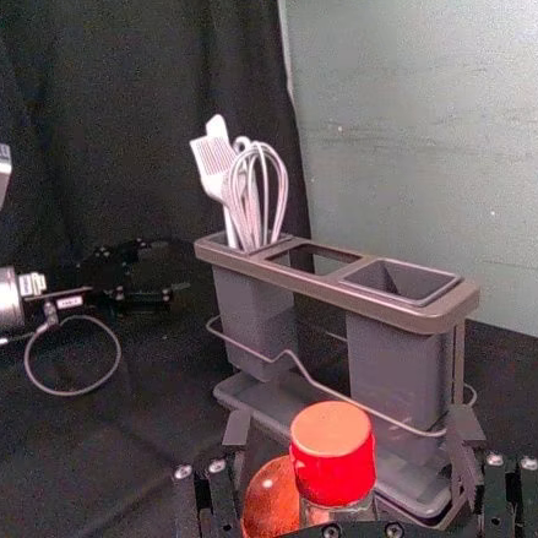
[INFO] the red cap width, estimated: 29 mm
[INFO] camera-to-red cap distance: 154 mm
